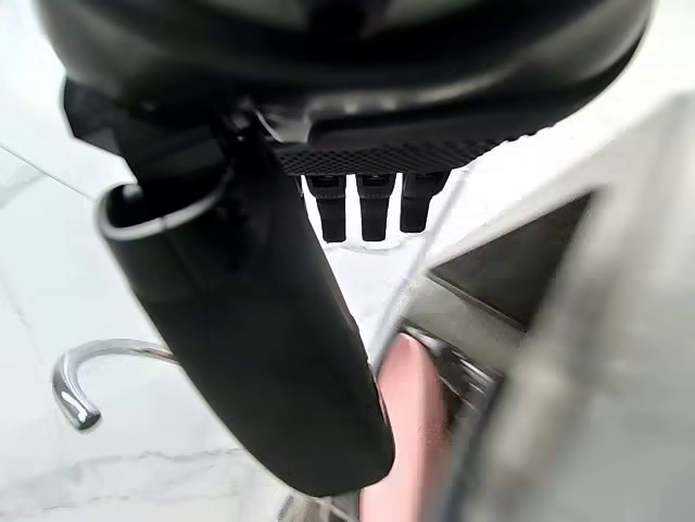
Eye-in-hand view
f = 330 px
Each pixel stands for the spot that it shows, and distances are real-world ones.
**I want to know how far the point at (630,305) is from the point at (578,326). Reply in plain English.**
0.016 m or so.

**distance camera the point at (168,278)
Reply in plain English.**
0.050 m from the camera.

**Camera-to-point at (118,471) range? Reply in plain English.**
The camera is 0.588 m from the point at (118,471).

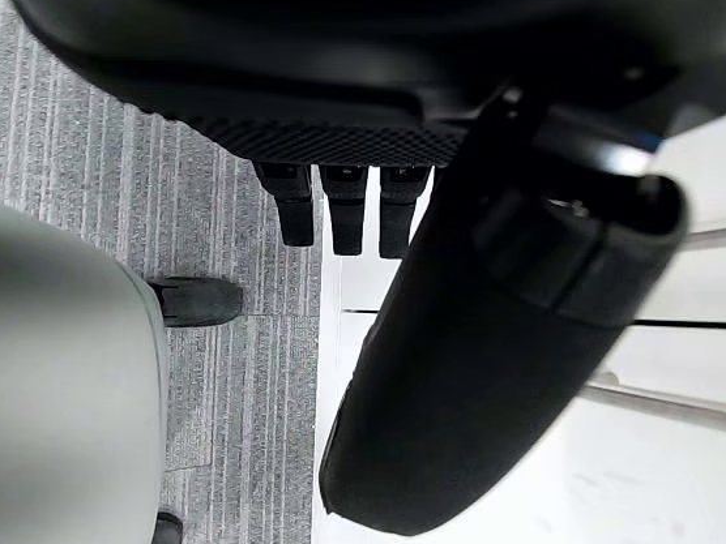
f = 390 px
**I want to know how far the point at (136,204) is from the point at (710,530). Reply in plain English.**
0.648 m or so.

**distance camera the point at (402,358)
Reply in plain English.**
0.060 m from the camera.

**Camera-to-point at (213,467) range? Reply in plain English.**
The camera is 0.575 m from the point at (213,467).

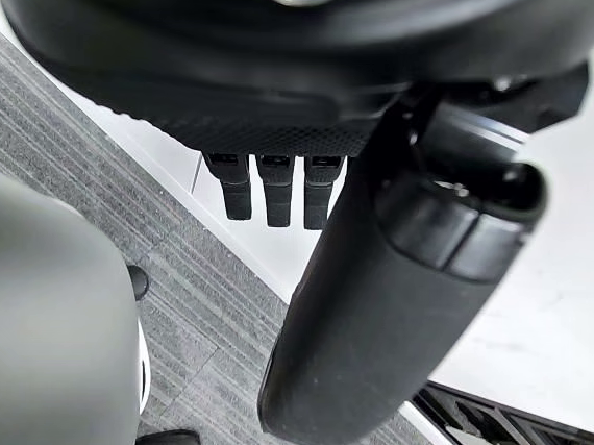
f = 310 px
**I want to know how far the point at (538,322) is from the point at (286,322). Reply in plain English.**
0.214 m or so.

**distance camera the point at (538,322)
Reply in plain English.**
0.202 m from the camera.

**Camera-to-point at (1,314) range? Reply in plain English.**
The camera is 0.108 m from the point at (1,314).

